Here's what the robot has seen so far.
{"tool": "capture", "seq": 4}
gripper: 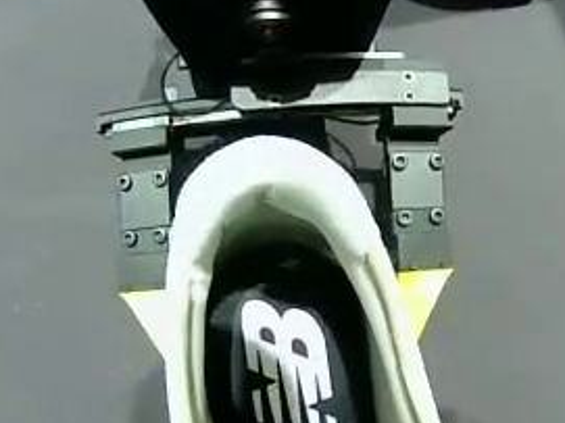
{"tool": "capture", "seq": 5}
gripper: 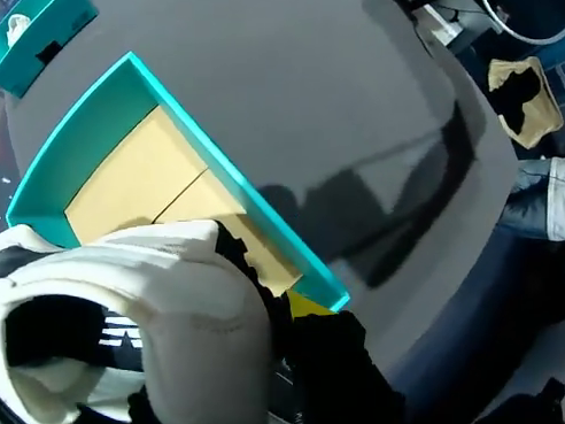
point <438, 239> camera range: 390 millimetres
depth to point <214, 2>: 349 millimetres
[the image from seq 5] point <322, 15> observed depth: 373 millimetres
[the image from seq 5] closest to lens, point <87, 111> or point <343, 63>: Point <87, 111>
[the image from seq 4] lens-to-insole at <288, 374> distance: 144 millimetres
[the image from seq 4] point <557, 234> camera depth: 211 millimetres
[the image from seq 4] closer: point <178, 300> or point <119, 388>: Point <178, 300>
